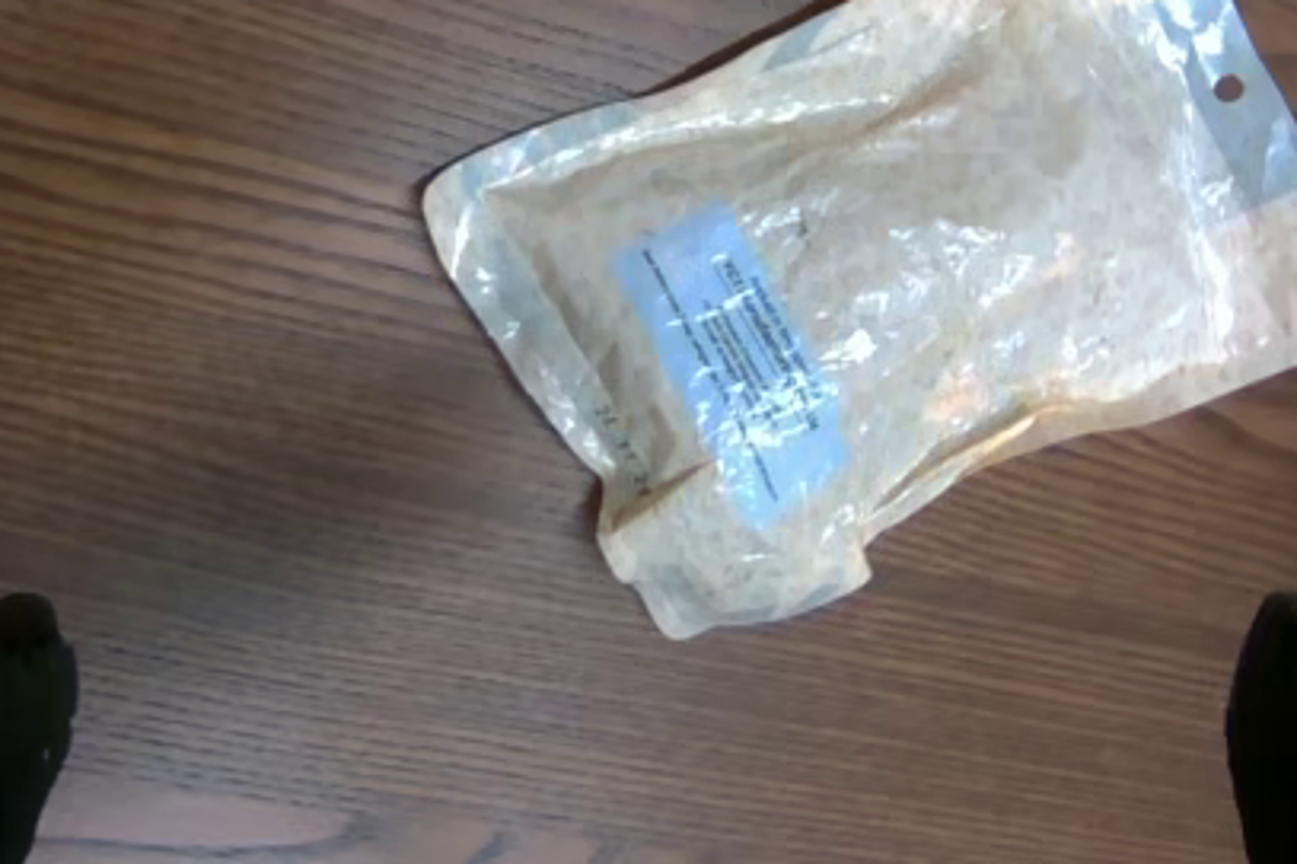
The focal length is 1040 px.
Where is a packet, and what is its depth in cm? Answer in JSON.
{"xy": [884, 259], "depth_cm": 26.2}
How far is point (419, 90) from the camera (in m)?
0.263
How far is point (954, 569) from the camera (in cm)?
30.5
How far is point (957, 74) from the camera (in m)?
0.278
